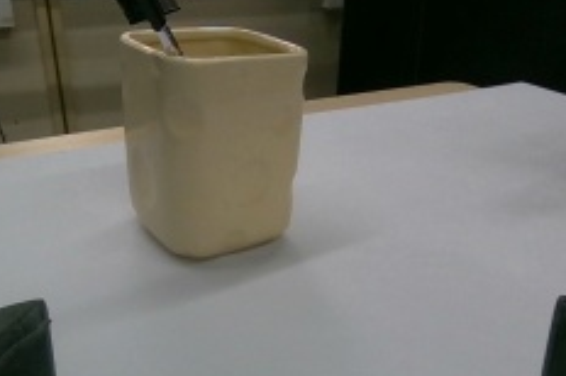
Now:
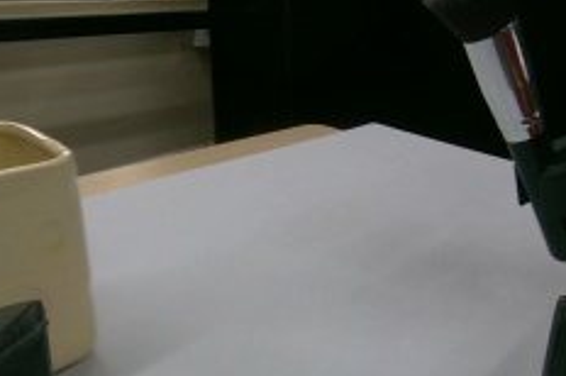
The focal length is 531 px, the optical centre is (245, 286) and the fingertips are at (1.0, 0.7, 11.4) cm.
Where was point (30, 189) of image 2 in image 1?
[277, 74]
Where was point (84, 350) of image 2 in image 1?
[278, 231]
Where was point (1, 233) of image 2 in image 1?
[250, 109]
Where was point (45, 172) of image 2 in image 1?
[290, 61]
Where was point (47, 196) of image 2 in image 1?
[287, 83]
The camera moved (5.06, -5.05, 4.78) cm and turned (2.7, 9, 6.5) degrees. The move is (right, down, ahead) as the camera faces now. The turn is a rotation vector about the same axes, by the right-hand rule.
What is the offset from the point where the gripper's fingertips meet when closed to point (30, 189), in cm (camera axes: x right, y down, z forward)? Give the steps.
Same point in image 1: (277, 74)
Lens distortion: small
Without the rotation = (277, 74) rotated by (-2.7, -9, -6.5) degrees = (171, 104)
Disparity in x = 171 - 30 = 141 px
Pixels from centre = 171 - 245 = -74 px
Depth = (focal length * move right - pixels from centre * move ahead) / disparity = (531 * 5.06 - (-74) * 4.78) / 141 = (2686.86 - (-353.72)) / 141 = 3040.58 / 141 = 21.6 cm
Right of the camera = (x - centre x) * depth / focal length = (30 - 245) * 21.6 / 531 = -8.7 cm
Down from the camera = (y - centre y) * depth / focal length = (189 - 286) * 21.6 / 531 = -3.9 cm
From the fingertips = (right, down, depth) - fingertips = (-8.7, -3.9, 21.6) - (1.0, 0.7, 11.4) = (-9.7, -4.6, 10.2) cm
Is that point where the fingertips would close? no
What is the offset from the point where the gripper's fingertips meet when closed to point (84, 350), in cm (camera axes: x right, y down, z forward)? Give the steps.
Same point in image 1: (278, 231)
Lens distortion: small
Without the rotation = (278, 231) rotated by (-2.7, -9, -6.5) degrees = (190, 257)
Disparity in x = 190 - 84 = 106 px
Pixels from centre = 190 - 245 = -55 px
Depth = (focal length * move right - pixels from centre * move ahead) / disparity = (531 * 5.06 - (-55) * 4.78) / 106 = (2686.86 - (-262.9)) / 106 = 2949.76 / 106 = 27.8 cm
Right of the camera = (x - centre x) * depth / focal length = (84 - 245) * 27.8 / 531 = -8.4 cm
Down from the camera = (y - centre y) * depth / focal length = (350 - 286) * 27.8 / 531 = 3.4 cm
From the fingertips = (right, down, depth) - fingertips = (-8.4, 3.4, 27.8) - (1.0, 0.7, 11.4) = (-9.4, 2.7, 16.4) cm
Is that point where the fingertips would close? no
